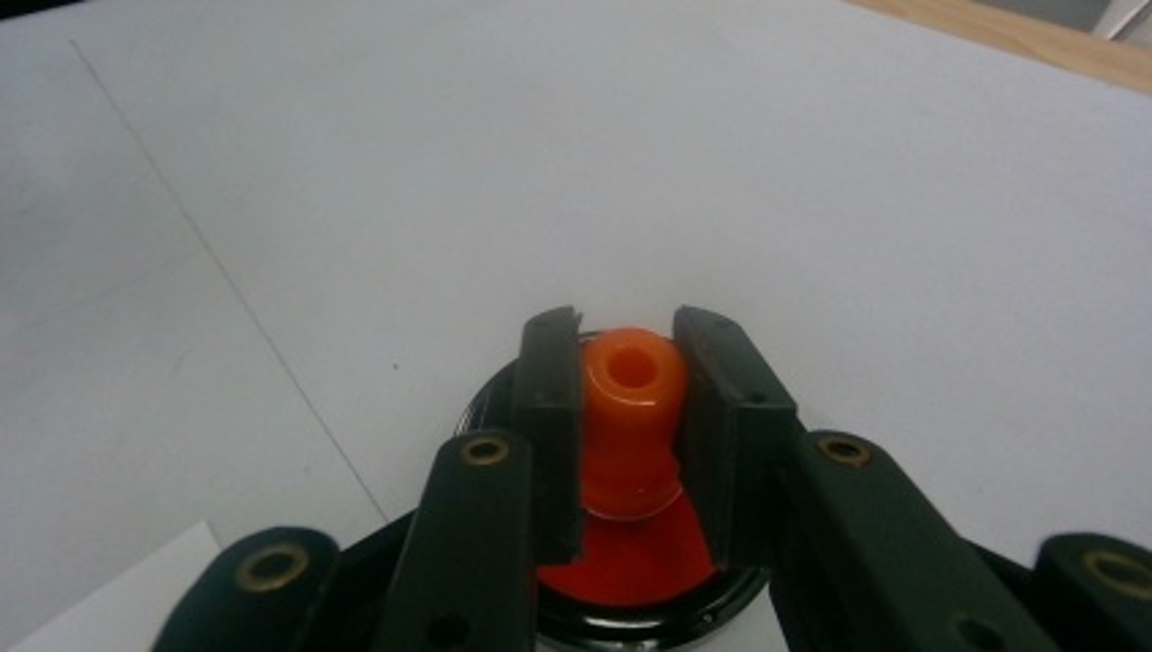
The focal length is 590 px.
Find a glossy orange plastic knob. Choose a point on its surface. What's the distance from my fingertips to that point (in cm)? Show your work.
Where the fingertips would meet: at (621, 359), depth: about 11.2 cm
Glossy orange plastic knob: at (634, 365), depth: about 9.6 cm
Forward = object depth - fingertip depth = 9.6 - 11.2 = -1.6 cm
Right of the fingertips: about 0.1 cm
Down from the fingertips: about 0.0 cm
Straight-line distance = sqrt(forward^2 + right^2 + down^2) = sqrt((-1.6)^2 + 0.1^2 + 0.0^2) = 1.6 cm
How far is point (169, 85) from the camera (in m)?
0.252
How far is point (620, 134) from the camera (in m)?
0.218
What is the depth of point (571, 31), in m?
0.275
